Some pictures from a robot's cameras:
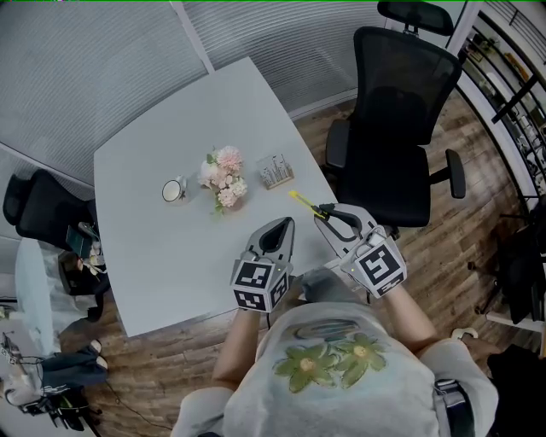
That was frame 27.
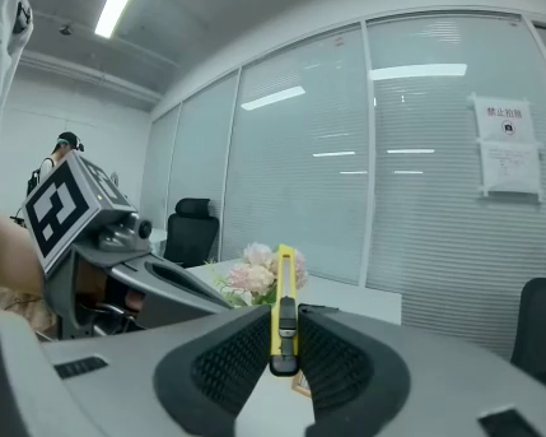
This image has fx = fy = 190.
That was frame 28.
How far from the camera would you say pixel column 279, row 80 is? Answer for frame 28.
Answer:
It's about 127cm away.
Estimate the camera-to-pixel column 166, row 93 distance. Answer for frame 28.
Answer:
278cm.
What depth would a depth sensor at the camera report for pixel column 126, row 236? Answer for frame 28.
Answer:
The depth is 14cm.
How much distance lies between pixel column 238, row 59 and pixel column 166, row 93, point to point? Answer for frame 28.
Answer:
Straight line: 203cm.
